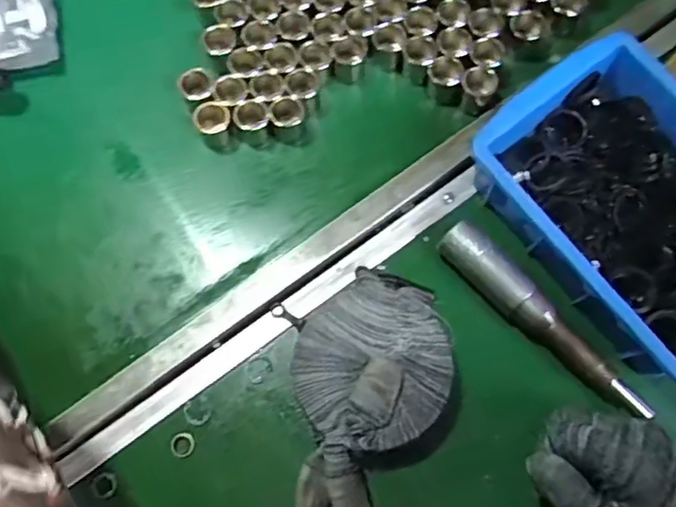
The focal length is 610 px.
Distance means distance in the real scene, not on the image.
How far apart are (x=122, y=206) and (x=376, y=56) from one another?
0.22 m

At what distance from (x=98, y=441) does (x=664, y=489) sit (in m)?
0.35

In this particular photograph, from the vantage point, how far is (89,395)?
0.40m

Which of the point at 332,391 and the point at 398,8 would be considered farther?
the point at 398,8

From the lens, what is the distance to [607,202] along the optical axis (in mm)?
417

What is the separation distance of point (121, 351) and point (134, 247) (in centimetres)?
7.5

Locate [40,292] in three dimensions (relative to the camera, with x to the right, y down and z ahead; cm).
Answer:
(-20.8, 2.7, 42.3)

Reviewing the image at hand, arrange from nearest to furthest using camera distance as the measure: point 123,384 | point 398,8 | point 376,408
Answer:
point 376,408 < point 123,384 < point 398,8

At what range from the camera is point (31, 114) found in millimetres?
468

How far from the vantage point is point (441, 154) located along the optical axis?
1.424 feet

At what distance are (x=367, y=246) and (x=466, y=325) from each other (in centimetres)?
9.4

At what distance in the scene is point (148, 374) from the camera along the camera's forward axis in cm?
40.8

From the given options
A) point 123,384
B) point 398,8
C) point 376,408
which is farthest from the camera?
point 398,8

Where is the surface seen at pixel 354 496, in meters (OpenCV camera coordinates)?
(0.011, 0.153, 0.377)

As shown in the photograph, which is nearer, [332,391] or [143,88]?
[332,391]

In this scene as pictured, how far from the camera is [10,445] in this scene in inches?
11.21

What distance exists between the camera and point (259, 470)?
492mm

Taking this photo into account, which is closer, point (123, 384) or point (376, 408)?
point (376, 408)

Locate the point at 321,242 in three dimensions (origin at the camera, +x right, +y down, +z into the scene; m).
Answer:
(-0.012, -0.008, 0.431)

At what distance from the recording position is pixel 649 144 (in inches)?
16.63

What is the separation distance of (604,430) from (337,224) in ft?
0.71

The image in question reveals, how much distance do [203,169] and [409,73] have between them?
171 millimetres

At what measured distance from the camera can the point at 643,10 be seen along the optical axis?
47.2 cm
